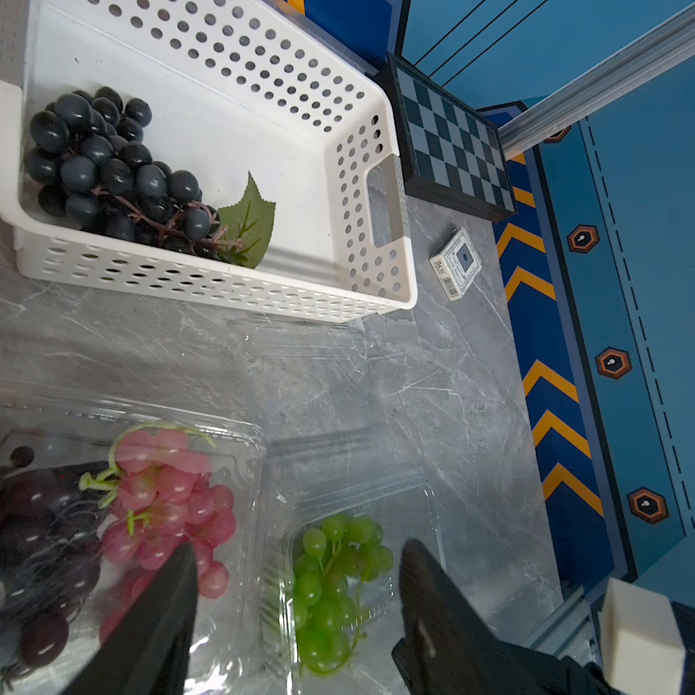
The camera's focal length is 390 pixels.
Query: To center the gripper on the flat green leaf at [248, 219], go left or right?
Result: Left!
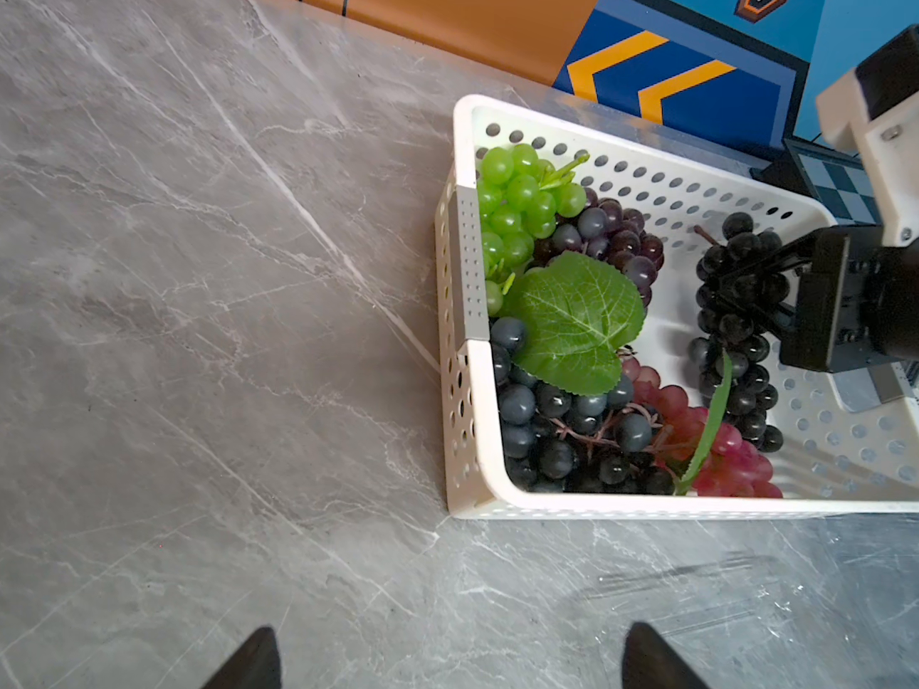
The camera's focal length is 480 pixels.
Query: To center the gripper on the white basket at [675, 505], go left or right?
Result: Right!
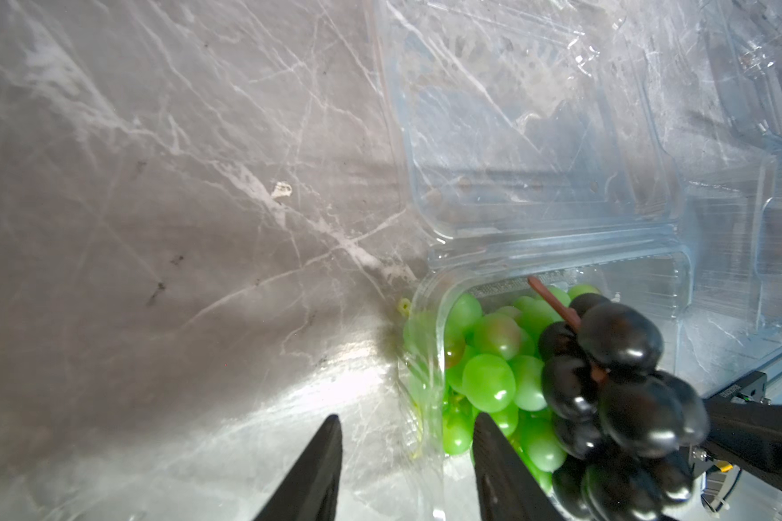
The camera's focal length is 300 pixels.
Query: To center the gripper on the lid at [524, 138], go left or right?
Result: Right!
